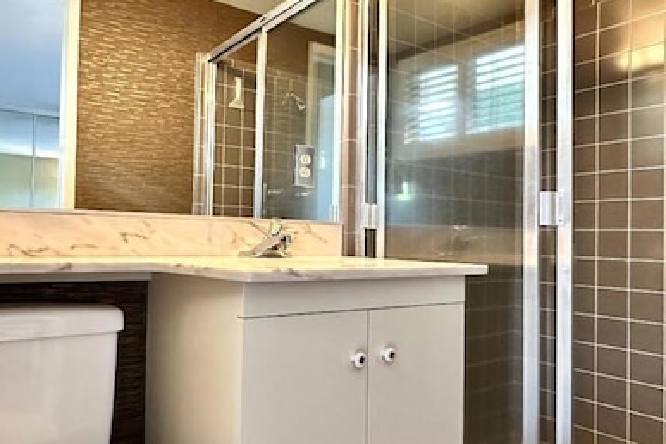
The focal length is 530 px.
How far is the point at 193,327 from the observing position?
1133 millimetres

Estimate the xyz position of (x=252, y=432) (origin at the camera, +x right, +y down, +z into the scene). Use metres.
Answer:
(-0.15, 0.39, 0.96)

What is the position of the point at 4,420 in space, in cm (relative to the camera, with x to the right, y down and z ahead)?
(-64, 39, 95)

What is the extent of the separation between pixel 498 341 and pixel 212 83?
3.55 ft

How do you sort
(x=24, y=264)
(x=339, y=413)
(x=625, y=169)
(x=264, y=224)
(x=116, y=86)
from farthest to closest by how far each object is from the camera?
1. (x=625, y=169)
2. (x=264, y=224)
3. (x=116, y=86)
4. (x=339, y=413)
5. (x=24, y=264)

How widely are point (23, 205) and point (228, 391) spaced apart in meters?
0.68

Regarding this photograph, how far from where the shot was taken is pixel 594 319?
2273 millimetres

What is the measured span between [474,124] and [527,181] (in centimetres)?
35

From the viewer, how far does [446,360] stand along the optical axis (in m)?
1.32

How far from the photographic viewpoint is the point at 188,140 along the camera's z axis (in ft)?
4.77

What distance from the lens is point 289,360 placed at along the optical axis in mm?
1021

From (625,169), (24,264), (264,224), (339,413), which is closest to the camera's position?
(24,264)

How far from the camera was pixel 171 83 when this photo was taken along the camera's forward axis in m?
1.43

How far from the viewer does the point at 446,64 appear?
5.83ft

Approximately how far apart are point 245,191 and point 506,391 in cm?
91

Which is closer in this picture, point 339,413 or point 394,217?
point 339,413

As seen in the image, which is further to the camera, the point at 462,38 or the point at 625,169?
the point at 625,169

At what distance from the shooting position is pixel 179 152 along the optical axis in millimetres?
1433

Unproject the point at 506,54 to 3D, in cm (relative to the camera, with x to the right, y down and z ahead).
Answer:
(47, -46, 153)

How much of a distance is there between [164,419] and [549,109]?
3.95ft

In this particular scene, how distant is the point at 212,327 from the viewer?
3.47ft

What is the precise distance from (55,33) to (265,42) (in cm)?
65
